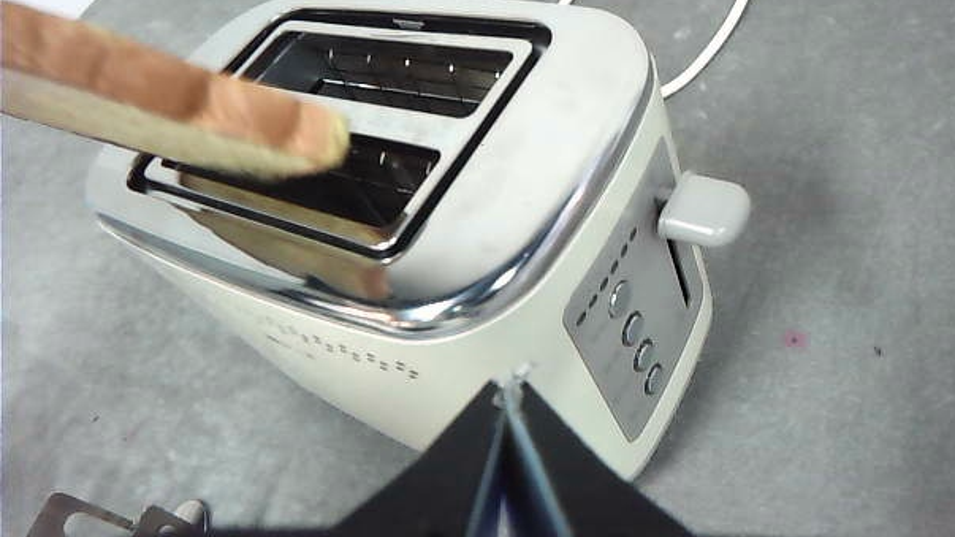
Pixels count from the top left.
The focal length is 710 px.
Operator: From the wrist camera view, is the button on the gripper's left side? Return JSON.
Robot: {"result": false}
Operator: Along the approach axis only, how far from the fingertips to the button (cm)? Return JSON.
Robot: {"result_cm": 12.0}
